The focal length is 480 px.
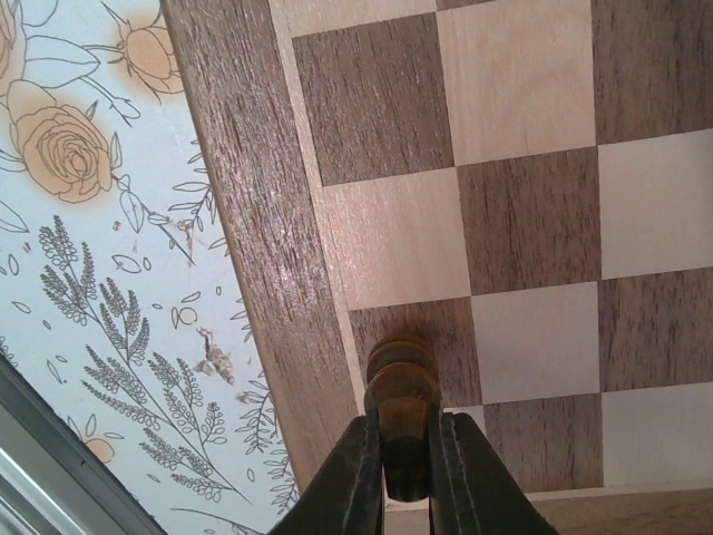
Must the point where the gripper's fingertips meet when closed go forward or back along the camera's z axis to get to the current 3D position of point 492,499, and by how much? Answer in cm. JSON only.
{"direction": "back", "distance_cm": 3.6}

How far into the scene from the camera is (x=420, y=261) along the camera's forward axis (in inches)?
4.35

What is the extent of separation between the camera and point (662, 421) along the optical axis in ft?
0.375

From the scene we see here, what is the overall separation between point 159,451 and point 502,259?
140 mm

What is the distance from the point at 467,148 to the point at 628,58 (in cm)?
3.6

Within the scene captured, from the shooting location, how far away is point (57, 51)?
133 mm

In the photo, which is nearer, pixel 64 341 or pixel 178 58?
pixel 178 58

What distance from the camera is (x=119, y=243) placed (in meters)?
0.149

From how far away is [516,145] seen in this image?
0.099 meters

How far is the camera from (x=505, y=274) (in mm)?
108

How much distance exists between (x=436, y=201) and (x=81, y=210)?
4.17 inches

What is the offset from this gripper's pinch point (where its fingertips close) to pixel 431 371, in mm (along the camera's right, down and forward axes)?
(6, -10, 16)

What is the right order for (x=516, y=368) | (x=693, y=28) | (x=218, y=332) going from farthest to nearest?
(x=218, y=332) > (x=516, y=368) > (x=693, y=28)

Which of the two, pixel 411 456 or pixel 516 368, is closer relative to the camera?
pixel 411 456

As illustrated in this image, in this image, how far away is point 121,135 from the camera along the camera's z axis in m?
0.138

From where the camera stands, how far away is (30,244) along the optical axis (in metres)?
0.154

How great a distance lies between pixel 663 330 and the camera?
0.349 feet

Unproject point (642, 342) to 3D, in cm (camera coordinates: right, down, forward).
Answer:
(6.9, 1.8, 10.8)

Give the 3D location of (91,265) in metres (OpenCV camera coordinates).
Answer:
(-0.080, 0.000, 0.153)

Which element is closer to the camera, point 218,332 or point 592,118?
point 592,118

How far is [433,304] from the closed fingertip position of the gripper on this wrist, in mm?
33

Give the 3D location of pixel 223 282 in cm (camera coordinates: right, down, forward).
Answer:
(-4.0, 0.5, 14.8)

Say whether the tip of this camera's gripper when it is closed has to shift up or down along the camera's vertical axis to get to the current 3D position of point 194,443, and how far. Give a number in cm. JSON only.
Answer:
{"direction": "down", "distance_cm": 2.6}

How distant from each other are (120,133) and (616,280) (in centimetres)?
13.4

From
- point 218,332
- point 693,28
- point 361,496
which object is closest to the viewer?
point 361,496

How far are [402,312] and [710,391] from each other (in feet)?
0.260

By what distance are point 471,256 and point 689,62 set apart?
0.191ft
